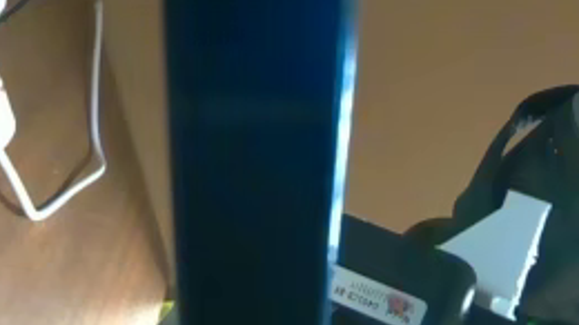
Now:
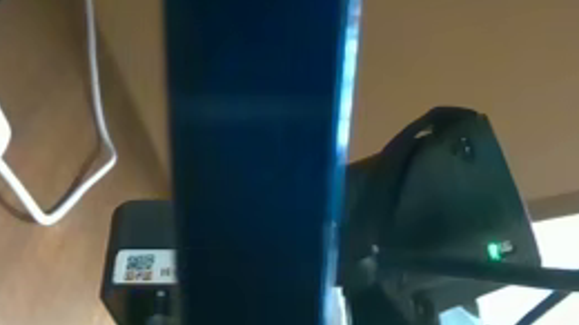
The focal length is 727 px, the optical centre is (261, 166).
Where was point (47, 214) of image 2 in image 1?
[37, 210]
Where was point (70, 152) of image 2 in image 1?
[64, 154]
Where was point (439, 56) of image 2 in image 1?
[424, 112]
